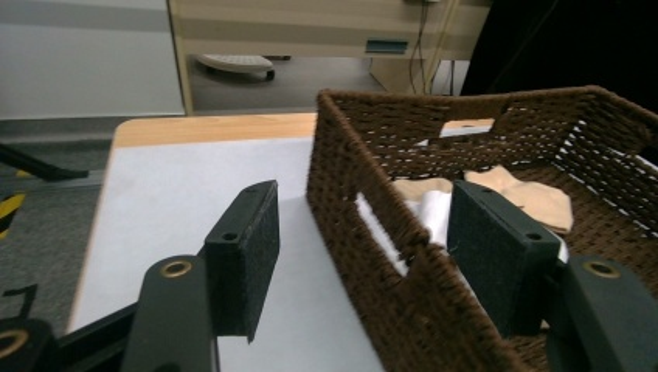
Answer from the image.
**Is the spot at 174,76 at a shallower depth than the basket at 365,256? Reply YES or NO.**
NO

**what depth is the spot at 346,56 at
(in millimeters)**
1526

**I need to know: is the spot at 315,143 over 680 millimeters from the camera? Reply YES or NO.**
NO

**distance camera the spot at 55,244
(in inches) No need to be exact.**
38

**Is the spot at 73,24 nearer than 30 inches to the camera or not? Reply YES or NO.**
NO

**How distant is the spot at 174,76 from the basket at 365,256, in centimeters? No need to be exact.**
136

